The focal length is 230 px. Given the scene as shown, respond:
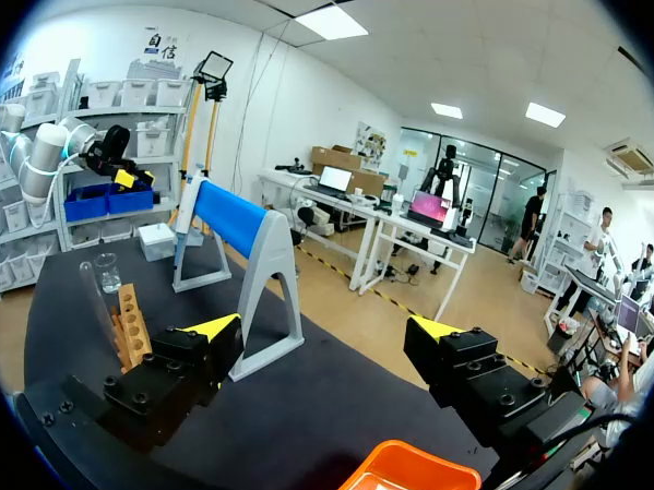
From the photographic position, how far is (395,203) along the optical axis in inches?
72.10

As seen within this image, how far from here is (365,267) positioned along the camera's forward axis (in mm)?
2398

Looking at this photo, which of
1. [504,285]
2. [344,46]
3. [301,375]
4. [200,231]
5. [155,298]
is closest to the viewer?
[301,375]

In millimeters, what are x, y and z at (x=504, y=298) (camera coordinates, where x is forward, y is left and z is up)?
(2304, -2336, -722)

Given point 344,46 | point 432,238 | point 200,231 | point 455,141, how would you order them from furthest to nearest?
point 455,141 → point 344,46 → point 432,238 → point 200,231

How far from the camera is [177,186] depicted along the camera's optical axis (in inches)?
73.92

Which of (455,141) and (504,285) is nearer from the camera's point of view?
(504,285)

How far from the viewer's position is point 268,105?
246.5cm

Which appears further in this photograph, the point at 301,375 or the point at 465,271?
the point at 465,271

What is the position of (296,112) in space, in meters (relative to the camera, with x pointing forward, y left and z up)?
(2.844, 0.429, 1.854)

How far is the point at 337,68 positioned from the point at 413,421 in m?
4.089

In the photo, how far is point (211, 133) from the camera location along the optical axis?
1.742 metres

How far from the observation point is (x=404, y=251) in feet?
10.640

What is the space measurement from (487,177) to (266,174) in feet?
15.473

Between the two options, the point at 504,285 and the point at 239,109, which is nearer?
the point at 239,109

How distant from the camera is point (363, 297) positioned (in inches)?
78.51

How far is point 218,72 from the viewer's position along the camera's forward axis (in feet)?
4.249

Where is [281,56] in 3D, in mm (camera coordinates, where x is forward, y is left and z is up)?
(2208, 596, 2451)

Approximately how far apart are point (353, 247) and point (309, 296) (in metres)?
1.343

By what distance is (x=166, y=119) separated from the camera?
122.3 centimetres

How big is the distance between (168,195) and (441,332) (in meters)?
2.462

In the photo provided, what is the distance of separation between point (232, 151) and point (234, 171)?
0.259m

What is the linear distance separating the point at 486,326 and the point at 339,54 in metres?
3.768
